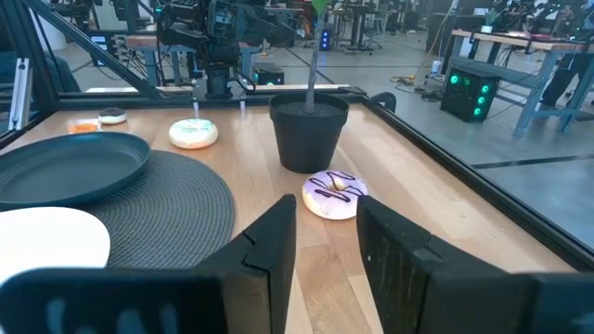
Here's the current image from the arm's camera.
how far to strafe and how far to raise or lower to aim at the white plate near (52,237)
Left 262mm / down 120mm.

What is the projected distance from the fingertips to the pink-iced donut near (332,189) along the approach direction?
About 247mm.

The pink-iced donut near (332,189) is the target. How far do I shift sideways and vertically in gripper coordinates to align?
Right 34mm / down 103mm.

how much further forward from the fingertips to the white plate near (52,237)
About 165mm.

